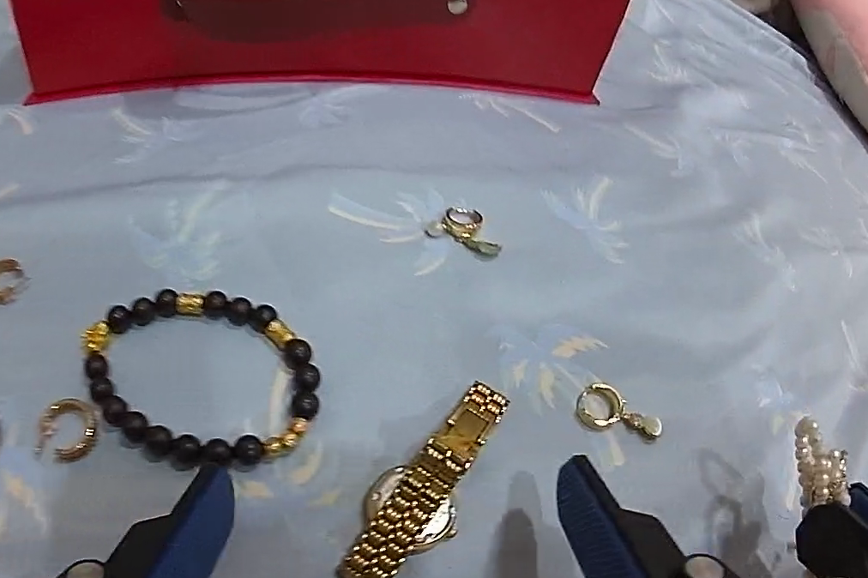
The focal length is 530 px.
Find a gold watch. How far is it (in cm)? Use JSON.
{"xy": [426, 496], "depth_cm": 12.5}
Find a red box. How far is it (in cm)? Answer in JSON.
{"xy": [320, 23], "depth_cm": 21.8}
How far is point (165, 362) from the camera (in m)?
0.142
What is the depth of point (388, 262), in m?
0.176
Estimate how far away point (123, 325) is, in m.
0.143
